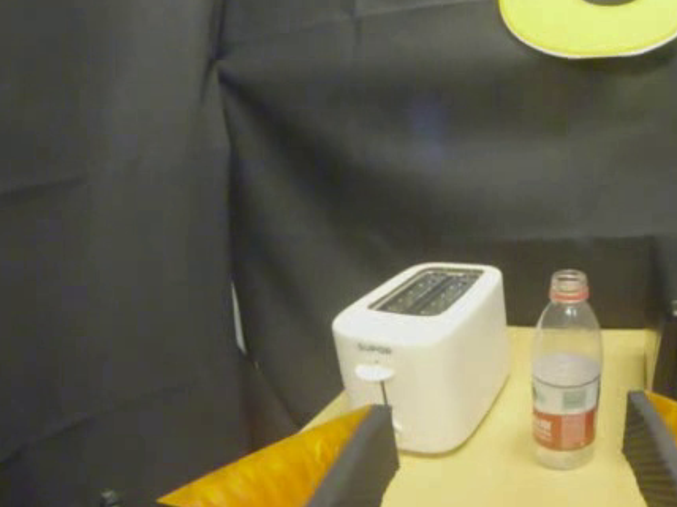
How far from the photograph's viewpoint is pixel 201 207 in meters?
0.824

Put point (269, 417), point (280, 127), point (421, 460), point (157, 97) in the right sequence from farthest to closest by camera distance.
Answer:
point (269, 417) → point (280, 127) → point (157, 97) → point (421, 460)

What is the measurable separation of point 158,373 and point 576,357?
24.21 inches

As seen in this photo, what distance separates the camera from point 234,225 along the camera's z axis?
36.92 inches

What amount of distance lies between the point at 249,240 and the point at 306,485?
850mm

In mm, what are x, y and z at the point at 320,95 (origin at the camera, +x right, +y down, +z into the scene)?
(-40, -293, 807)

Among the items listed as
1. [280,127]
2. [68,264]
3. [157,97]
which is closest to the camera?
[68,264]

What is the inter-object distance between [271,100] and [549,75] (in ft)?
1.552

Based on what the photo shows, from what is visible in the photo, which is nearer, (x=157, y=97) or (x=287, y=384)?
(x=157, y=97)

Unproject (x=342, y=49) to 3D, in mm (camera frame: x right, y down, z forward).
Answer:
(-9, -375, 773)

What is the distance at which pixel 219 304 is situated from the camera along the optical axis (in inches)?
33.53

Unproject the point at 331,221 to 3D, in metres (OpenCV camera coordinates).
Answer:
(-0.013, -0.062, 0.889)

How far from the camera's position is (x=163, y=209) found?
0.761m

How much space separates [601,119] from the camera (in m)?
0.612

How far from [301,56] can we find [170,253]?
42.4cm

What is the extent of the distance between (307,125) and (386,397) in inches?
21.49

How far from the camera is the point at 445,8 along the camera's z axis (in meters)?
0.684

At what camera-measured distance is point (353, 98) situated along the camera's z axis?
2.577 feet

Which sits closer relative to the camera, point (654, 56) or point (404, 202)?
point (654, 56)

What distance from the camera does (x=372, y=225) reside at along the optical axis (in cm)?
84.7

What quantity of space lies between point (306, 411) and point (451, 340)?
0.717 metres

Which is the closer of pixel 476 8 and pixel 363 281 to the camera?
pixel 476 8

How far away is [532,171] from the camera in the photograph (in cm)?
68.8
